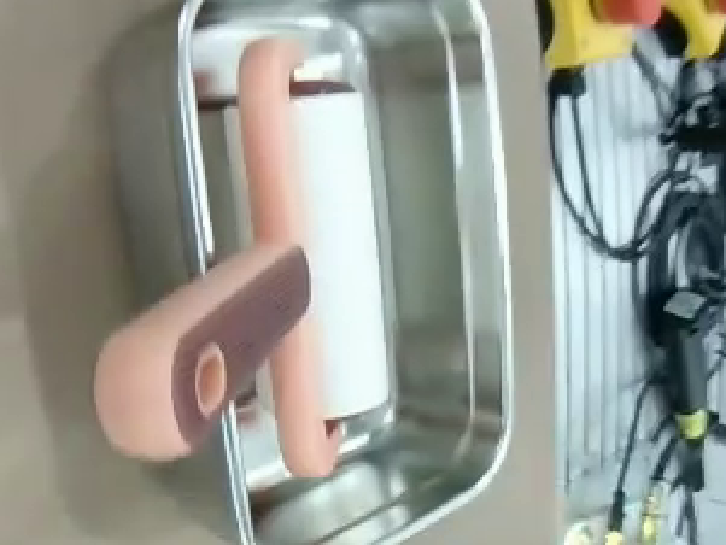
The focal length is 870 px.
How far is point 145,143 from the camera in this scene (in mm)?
241

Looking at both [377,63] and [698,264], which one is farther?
[698,264]

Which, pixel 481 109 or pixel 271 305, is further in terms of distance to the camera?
pixel 481 109

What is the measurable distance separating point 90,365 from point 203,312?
11.1 cm

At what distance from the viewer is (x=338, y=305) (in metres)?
0.27

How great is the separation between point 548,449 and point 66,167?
0.30 meters

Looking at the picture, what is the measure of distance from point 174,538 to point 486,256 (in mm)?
147

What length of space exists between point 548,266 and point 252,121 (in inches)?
9.21

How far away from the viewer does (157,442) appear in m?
0.15

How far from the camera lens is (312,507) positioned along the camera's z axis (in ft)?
0.97

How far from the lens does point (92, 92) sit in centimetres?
25.4

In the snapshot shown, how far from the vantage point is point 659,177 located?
818mm

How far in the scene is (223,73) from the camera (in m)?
0.28

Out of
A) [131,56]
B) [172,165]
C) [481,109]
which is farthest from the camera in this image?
[481,109]

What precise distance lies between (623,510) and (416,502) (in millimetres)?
504

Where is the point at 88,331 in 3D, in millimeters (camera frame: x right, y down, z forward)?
(-84, 17, 258)

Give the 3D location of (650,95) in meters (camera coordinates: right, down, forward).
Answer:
(0.273, -0.172, 0.796)

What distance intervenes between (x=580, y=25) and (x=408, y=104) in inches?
13.57

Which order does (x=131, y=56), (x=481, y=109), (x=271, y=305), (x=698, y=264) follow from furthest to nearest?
(x=698, y=264), (x=481, y=109), (x=131, y=56), (x=271, y=305)

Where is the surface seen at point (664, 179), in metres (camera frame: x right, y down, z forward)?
(0.294, -0.095, 0.821)

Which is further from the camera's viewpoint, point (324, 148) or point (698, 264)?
point (698, 264)

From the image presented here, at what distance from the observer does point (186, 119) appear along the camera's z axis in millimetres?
212

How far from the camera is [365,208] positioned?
0.902 feet
